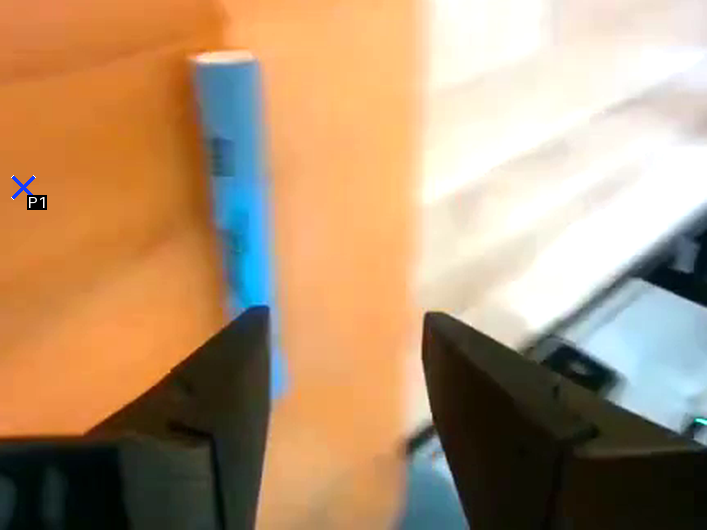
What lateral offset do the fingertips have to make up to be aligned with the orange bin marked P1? 8.2 cm left
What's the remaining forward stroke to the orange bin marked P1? 3.3 cm
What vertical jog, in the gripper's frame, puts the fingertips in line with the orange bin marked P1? 2.2 cm up
